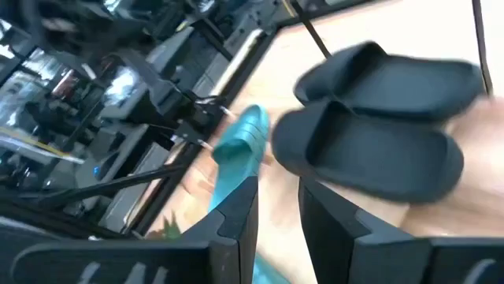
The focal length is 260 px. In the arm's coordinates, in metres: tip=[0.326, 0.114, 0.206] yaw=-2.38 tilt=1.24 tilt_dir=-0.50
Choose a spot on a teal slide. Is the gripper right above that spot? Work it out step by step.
Teal slide: pixel (239, 151)
Spot straight below the gripper: below the picture
Gap right in the picture ~ -0.219 m
Gap up in the picture ~ 0.268 m
Picture right, in the arm's axes = (cos(yaw), sin(yaw)) = (cos(-2.38), sin(-2.38)) = (-0.724, -0.690)
Picture up, in the arm's axes = (-sin(yaw), cos(yaw)) = (0.690, -0.724)
Move = gap right * picture right + gap up * picture up = -0.219 * (-0.724, -0.690) + 0.268 * (0.690, -0.724) = (0.343, -0.043) m
New position = tip + move = (0.326, 0.114) + (0.343, -0.043) = (0.669, 0.071) m
Length of the move = sqrt(0.343**2 + (-0.043)**2) = 0.346 m
Lined up (within 0.02 m)? 0.346 >= 0.02, so no
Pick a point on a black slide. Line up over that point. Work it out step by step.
Black slide: pixel (392, 158)
Spot straight below the gripper: below the picture
Gap right in the picture ~ 0.025 m
Gap up in the picture ~ 0.097 m
Picture right, in the arm's axes = (cos(yaw), sin(yaw)) = (cos(-2.38), sin(-2.38)) = (-0.724, -0.690)
Picture up, in the arm's axes = (-sin(yaw), cos(yaw)) = (0.690, -0.724)
Move = gap right * picture right + gap up * picture up = 0.025 * (-0.724, -0.690) + 0.097 * (0.690, -0.724) = (0.049, -0.087) m
New position = tip + move = (0.326, 0.114) + (0.049, -0.087) = (0.375, 0.027) m
Length of the move = sqrt(0.049**2 + (-0.087)**2) = 0.100 m
Lined up before moving (within 0.02 m)? 0.100 >= 0.02, so no
